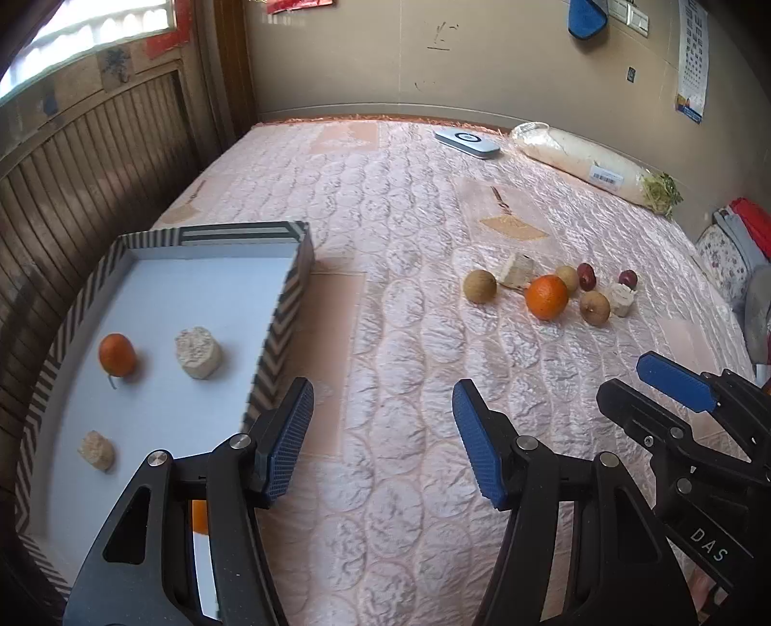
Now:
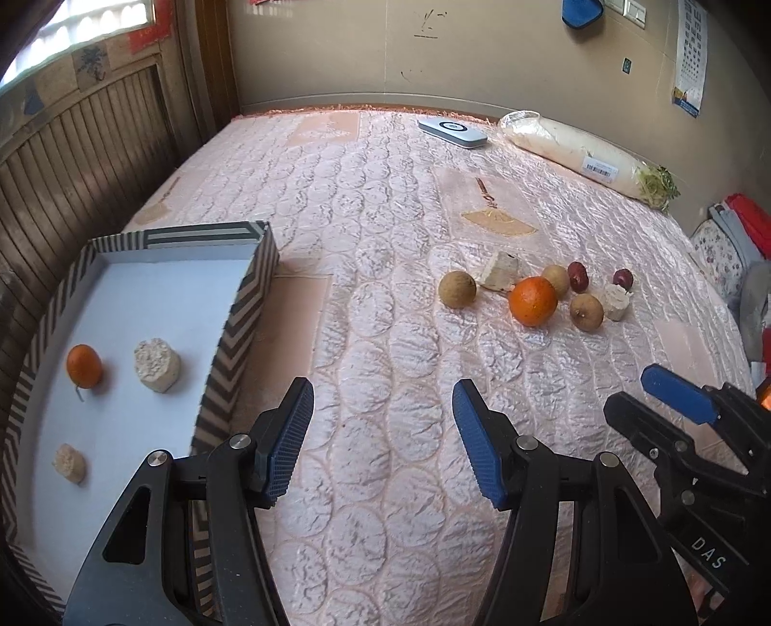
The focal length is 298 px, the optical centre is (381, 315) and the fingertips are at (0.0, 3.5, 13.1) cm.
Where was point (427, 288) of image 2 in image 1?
[452, 285]
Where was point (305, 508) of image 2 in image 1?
[347, 483]
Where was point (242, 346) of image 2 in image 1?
[286, 334]
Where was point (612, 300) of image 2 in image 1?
[618, 297]
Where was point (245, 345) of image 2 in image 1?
[288, 334]
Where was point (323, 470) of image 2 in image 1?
[363, 446]
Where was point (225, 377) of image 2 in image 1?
[273, 360]
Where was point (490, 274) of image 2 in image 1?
[508, 273]
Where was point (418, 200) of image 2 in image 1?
[439, 207]
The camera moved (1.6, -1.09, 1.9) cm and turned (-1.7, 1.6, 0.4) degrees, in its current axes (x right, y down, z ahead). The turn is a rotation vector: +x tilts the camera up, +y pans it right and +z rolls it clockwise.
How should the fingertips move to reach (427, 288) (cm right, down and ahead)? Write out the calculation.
In image 1: (452, 285)
Lens distortion: too large to triangulate
Estimated depth ≈ 20.3 cm
Right of the camera = (x - centre x) · depth / focal length = (427 - 381) · 20.3 / 298 = 3.1 cm
Down from the camera = (y - centre y) · depth / focal length = (288 - 315) · 20.3 / 298 = -1.8 cm
Offset = (right, down, depth) - fingertips = (3.1, -1.8, 20.3) - (0.0, 3.5, 13.1) = (3.1, -5.3, 7.2) cm
Would closing now pinch that exact spot? no
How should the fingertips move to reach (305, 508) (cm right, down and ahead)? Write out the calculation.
In image 1: (347, 483)
Lens distortion: too large to triangulate
Estimated depth ≈ 12.0 cm
Right of the camera ≈ -3.7 cm
Down from the camera ≈ 9.5 cm
Offset = (right, down, depth) - fingertips = (-3.7, 9.5, 12.0) - (0.0, 3.5, 13.1) = (-3.7, 6.0, -1.1) cm
Would closing now pinch that exact spot? no
